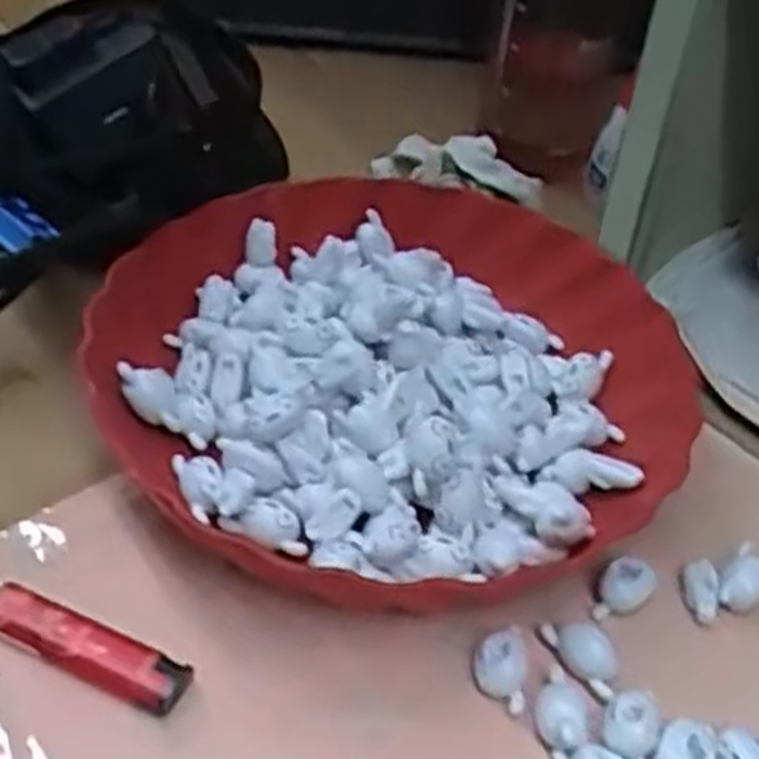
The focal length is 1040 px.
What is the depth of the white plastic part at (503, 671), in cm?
36.1
